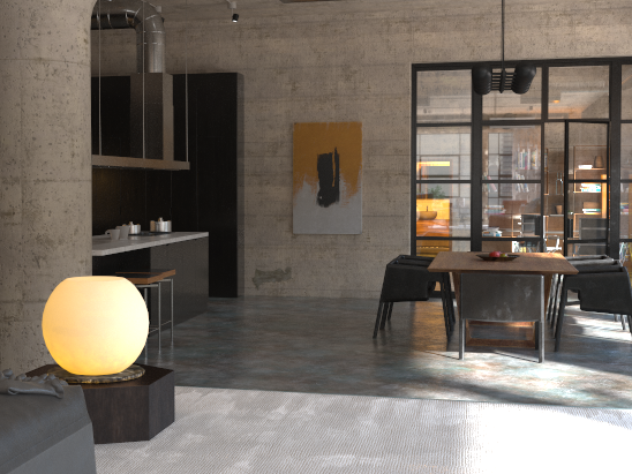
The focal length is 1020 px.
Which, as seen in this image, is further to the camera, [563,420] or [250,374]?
[250,374]

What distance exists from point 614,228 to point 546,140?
652cm

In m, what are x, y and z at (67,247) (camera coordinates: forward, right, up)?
(8.04, -1.99, -0.08)

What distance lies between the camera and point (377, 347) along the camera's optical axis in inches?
379

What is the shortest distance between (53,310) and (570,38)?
409 inches

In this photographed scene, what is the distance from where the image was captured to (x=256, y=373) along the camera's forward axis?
825 centimetres

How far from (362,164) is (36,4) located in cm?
664

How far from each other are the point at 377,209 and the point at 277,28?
280 cm

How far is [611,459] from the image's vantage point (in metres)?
4.07

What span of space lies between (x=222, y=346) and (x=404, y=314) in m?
3.19

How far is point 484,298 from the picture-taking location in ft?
29.7

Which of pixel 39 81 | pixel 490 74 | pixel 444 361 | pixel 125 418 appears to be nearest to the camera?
pixel 125 418

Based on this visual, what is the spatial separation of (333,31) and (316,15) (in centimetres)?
32

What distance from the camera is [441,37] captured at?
1350cm

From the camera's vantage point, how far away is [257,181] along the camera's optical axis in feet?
45.9

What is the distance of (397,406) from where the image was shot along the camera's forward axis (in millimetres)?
4951

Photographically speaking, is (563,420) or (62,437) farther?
(563,420)

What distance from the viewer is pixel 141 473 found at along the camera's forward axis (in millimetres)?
3708

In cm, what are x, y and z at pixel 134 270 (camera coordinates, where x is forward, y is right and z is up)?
(968, -174, -32)

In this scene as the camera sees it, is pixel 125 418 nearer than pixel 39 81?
Yes

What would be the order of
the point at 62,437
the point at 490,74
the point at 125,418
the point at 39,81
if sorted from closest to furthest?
the point at 62,437 → the point at 125,418 → the point at 39,81 → the point at 490,74

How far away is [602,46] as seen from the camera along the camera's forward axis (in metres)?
13.2

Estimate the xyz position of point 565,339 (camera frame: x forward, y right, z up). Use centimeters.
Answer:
(1028, 241, -100)
